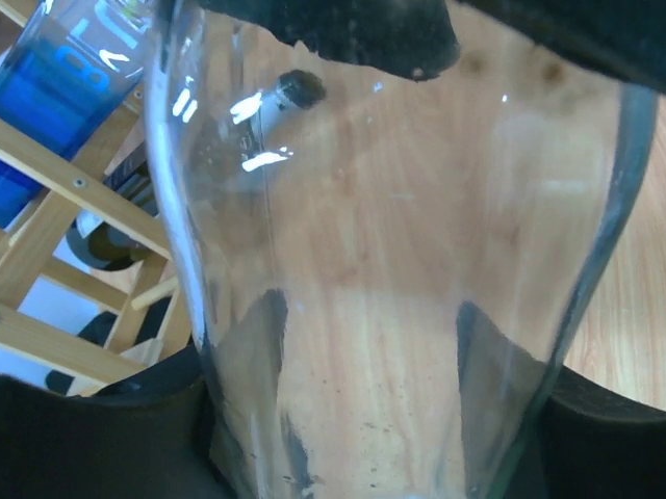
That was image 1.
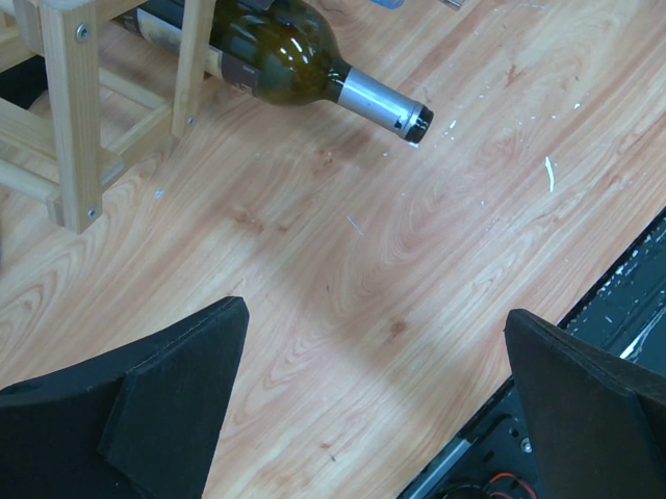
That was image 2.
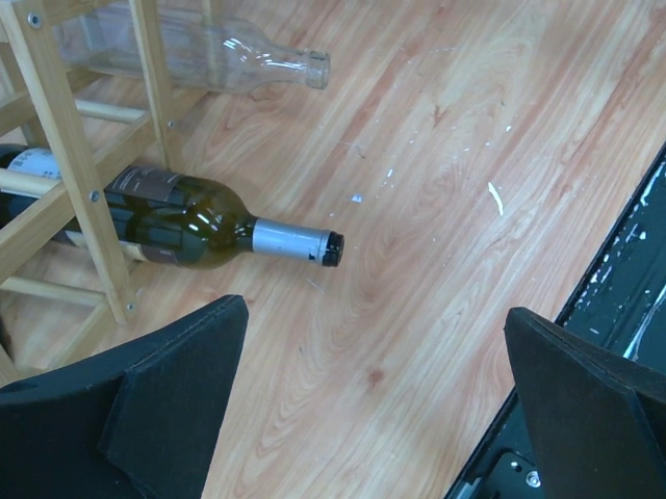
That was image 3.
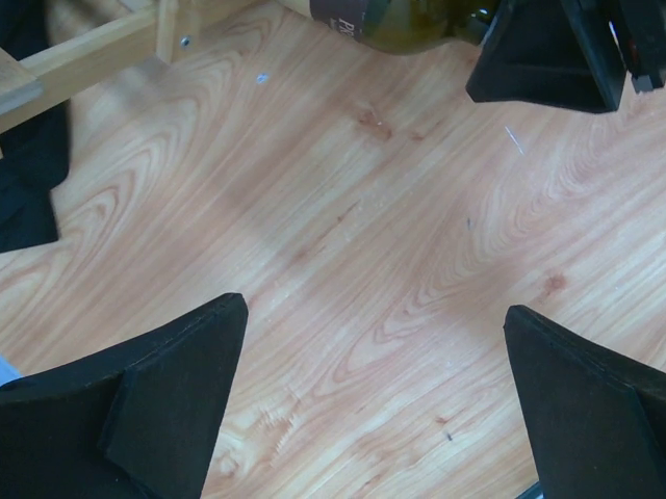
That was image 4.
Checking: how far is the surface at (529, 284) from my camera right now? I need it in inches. 12.1 in
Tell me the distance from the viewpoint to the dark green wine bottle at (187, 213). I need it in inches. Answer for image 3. 13.6 in
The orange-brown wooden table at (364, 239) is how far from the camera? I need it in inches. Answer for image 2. 16.4 in
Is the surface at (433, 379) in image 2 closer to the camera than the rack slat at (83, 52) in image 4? no
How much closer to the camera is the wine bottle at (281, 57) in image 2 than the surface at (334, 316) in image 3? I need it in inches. 5.2 in
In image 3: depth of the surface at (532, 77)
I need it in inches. 17.1 in
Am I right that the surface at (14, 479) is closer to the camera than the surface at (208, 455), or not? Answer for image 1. yes
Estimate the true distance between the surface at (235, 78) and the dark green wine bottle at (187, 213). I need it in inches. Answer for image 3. 5.1 in
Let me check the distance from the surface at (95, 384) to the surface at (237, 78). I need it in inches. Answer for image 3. 14.1 in
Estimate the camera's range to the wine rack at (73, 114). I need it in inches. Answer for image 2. 7.8 in
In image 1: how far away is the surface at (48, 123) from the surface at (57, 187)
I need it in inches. 2.4 in
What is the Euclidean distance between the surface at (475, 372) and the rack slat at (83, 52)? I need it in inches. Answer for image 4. 11.7 in
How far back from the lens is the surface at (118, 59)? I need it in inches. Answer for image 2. 16.0 in
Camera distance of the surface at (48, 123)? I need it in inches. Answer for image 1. 13.4 in
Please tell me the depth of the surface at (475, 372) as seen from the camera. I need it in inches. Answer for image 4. 12.6 in
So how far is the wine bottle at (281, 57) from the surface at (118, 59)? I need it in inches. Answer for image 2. 7.3 in
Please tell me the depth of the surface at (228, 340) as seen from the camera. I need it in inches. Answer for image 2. 5.3 in
